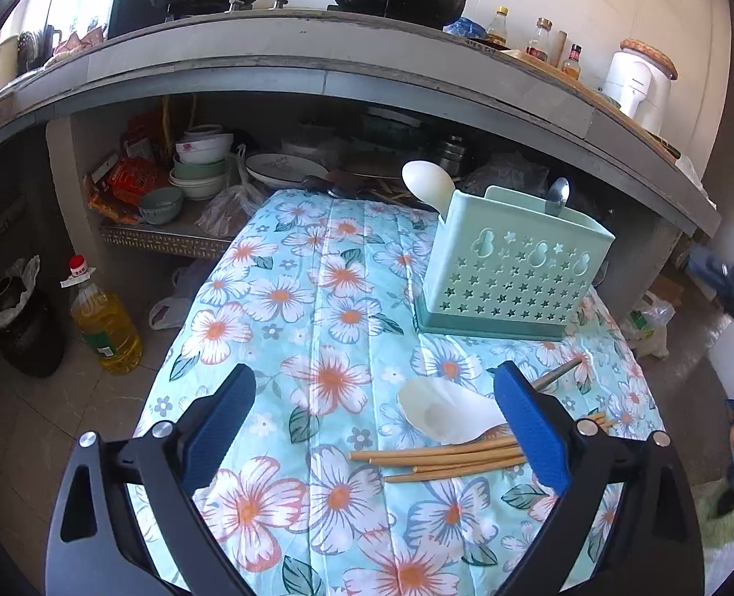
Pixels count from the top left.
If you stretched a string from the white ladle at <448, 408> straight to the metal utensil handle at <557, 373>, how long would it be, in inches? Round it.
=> roughly 4 in
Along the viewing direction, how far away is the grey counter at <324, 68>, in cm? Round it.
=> roughly 28 cm
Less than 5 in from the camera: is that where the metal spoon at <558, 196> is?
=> no
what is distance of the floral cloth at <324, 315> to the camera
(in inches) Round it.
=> roughly 11 in
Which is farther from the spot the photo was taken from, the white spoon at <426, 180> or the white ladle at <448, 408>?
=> the white spoon
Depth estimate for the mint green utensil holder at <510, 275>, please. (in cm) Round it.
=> roughly 26 cm
